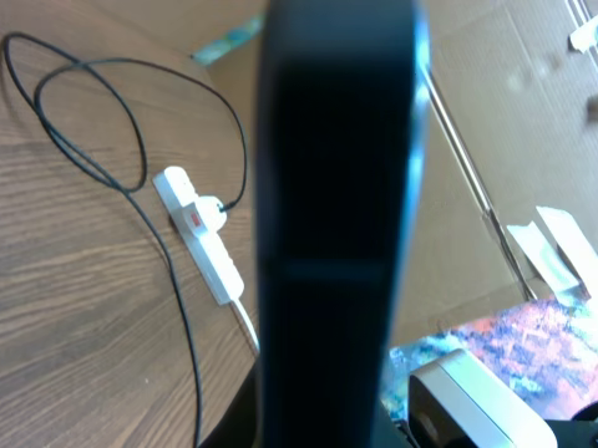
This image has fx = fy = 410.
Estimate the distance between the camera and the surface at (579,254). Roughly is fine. Roughly 33 in.
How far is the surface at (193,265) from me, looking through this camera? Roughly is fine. The surface at (193,265) sits about 22 in away.
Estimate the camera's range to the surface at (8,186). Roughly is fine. It's about 13 in away.
